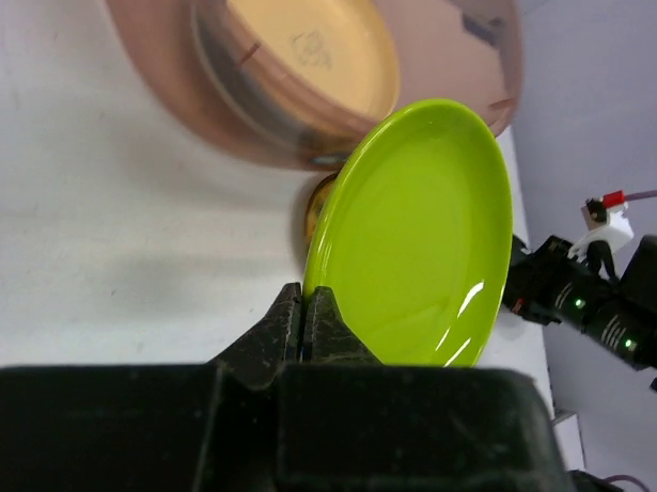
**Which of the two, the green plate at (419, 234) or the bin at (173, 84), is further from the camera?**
The bin

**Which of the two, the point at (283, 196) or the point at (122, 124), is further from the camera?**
The point at (283, 196)

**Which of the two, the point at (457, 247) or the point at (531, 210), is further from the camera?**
The point at (531, 210)

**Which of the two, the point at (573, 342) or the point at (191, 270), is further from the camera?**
The point at (573, 342)

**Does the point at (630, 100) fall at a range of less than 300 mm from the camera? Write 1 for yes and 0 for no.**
0

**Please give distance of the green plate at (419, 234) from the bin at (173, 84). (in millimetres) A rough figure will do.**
Approx. 271 mm

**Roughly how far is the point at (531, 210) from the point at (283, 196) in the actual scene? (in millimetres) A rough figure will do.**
Approx. 565 mm

